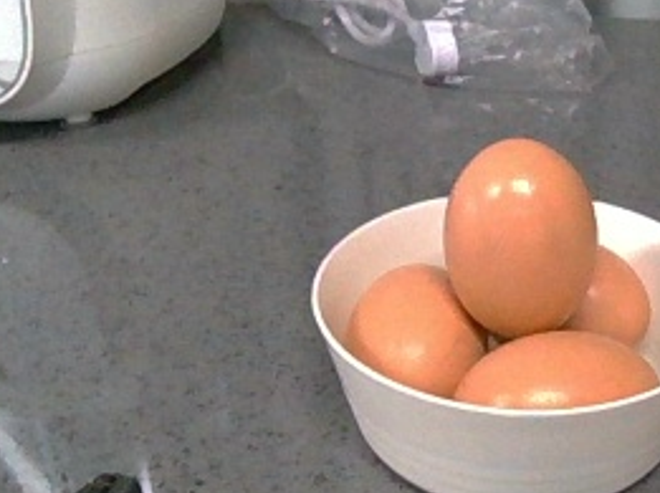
Question: I need the width of the egg at pixel [522, 226].
Answer: ~41 mm

Question: Estimate the camera's range to the bowl.
Answer: ~248 mm

